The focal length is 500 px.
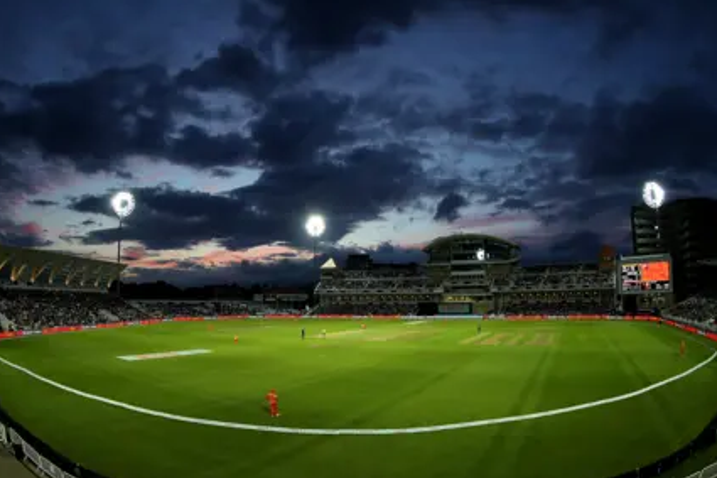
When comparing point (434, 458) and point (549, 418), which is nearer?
point (434, 458)

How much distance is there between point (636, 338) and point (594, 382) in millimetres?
28489

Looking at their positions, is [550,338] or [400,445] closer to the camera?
[400,445]

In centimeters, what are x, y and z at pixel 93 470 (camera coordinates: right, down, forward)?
(-909, 795, 1649)

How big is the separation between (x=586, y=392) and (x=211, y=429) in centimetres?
2004

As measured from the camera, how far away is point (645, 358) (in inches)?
1562

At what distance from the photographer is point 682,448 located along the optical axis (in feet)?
58.5

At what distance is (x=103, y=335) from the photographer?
62347mm

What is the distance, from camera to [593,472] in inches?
650

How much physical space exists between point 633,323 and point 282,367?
64.3m

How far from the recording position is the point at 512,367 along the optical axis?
1438 inches

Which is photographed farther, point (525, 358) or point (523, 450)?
point (525, 358)

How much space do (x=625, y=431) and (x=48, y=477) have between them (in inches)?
859

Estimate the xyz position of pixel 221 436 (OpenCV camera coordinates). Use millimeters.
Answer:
(-5625, 8136, 20018)

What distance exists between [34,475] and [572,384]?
2754 centimetres

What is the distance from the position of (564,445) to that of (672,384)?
15162mm

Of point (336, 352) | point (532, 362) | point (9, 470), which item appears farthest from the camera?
point (336, 352)

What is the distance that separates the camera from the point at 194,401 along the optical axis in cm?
2581

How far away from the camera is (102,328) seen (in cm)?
7405

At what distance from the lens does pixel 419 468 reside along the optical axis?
16802 millimetres

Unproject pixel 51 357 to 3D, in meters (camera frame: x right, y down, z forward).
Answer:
(-26.49, 10.25, 41.78)

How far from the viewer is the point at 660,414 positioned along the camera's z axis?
2340cm

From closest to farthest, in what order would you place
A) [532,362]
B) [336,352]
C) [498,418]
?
1. [498,418]
2. [532,362]
3. [336,352]
